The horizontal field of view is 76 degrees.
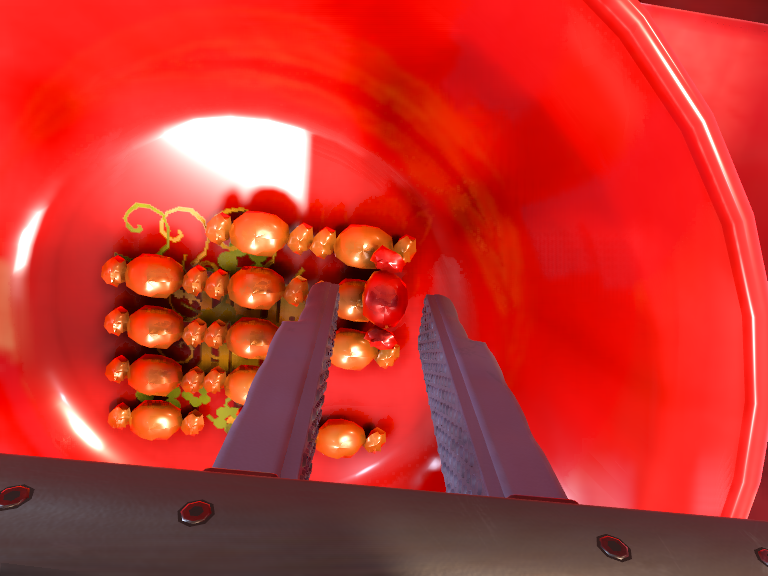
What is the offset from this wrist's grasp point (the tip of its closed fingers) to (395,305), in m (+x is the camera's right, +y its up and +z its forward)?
(0.007, 0.004, 0.009)

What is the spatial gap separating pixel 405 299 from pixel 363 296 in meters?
0.02

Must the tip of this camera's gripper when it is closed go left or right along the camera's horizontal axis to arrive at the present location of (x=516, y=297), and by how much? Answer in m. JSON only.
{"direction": "right", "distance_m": 0.062}

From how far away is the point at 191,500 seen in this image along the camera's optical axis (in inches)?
2.71

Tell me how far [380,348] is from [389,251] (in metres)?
0.05

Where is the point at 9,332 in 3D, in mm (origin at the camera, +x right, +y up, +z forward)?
(-182, -22, 240)

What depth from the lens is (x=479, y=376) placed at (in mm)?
138

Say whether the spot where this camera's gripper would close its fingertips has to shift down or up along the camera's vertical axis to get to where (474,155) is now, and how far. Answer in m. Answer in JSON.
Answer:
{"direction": "up", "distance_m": 0.060}

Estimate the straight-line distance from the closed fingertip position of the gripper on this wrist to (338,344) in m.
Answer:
0.04

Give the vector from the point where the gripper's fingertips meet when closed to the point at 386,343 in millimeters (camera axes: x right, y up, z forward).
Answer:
(3, -14, 20)

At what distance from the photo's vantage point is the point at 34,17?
14.8cm

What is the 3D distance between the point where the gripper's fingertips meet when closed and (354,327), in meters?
0.05

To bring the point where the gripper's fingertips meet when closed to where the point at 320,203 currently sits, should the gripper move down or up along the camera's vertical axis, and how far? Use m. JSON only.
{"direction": "up", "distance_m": 0.052}

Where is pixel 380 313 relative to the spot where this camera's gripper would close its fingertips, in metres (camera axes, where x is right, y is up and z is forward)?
(0.000, 0.000, 0.012)

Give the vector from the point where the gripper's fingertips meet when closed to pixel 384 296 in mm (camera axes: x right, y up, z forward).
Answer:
(2, 8, 8)

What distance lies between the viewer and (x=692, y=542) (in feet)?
0.24

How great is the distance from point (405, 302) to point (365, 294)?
0.02m

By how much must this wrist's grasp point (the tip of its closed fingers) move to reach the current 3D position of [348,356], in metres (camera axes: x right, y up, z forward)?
(-0.016, -0.022, 0.036)

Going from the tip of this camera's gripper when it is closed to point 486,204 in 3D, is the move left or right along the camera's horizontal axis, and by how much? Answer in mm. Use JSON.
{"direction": "right", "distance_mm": 44}

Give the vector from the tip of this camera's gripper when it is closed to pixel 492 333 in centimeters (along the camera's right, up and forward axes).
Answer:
(5.5, -1.1, 3.5)
